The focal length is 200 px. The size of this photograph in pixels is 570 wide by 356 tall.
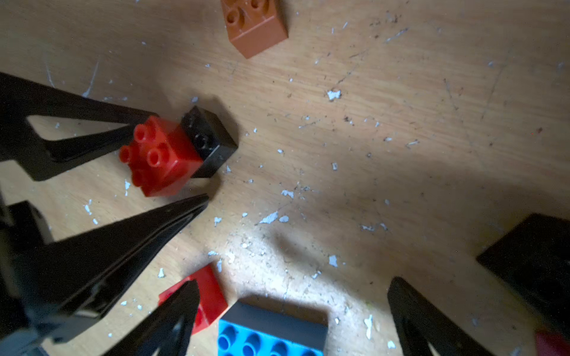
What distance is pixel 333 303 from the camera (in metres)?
0.117

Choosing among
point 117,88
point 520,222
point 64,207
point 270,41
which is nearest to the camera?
point 520,222

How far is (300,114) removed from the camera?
124mm

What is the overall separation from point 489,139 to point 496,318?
79 millimetres

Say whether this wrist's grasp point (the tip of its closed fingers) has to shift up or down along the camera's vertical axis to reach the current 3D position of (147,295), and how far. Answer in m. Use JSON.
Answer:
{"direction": "down", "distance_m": 0.042}

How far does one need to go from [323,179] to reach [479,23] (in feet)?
0.339

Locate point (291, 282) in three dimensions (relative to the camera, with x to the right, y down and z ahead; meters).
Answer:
(0.002, 0.063, 0.125)

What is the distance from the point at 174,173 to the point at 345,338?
133 mm

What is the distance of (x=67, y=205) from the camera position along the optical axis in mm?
200

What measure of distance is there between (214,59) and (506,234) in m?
0.194

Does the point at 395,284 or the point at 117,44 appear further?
the point at 117,44

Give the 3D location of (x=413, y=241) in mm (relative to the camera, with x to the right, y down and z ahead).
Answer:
(66, 32, 105)

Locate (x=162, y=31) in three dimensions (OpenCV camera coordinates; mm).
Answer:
(-102, -109, 161)

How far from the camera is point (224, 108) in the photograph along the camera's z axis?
14.2 cm

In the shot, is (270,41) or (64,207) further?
(64,207)

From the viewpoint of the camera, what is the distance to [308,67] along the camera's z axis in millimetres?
123

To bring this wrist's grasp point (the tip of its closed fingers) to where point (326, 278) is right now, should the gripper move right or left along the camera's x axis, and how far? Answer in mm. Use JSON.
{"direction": "right", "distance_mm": 22}

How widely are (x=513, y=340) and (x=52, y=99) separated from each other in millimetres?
256

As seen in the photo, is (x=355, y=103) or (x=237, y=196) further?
(x=237, y=196)

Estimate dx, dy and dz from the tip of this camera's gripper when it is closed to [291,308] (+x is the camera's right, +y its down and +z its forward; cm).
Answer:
(0.1, 2.7, 3.0)

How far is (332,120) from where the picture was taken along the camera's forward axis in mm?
118

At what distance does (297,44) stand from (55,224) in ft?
0.949

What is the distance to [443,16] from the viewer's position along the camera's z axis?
10.1 centimetres

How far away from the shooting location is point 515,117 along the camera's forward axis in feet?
0.301

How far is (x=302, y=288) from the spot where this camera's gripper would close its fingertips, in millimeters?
32

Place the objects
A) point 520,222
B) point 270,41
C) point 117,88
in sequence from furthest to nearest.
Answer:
point 117,88, point 270,41, point 520,222

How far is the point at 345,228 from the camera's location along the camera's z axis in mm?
115
